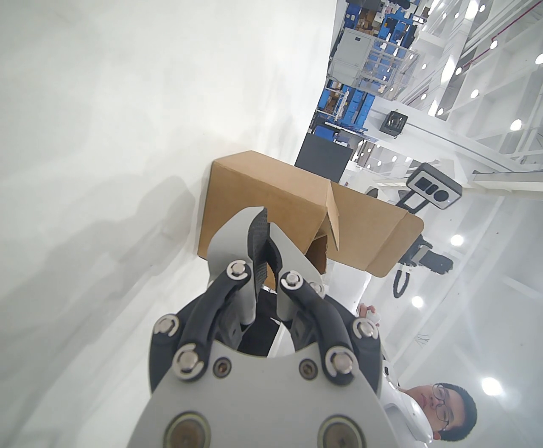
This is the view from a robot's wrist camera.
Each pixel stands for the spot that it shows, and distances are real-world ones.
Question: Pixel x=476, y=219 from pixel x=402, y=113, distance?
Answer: 4.13 m

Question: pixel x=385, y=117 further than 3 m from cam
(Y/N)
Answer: Y

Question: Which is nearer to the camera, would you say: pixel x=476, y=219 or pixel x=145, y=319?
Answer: pixel x=145, y=319

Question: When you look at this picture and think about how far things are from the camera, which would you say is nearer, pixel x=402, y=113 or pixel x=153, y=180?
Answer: pixel x=153, y=180

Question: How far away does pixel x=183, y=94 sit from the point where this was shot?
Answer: 0.09 m

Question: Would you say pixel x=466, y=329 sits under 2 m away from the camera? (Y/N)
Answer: N

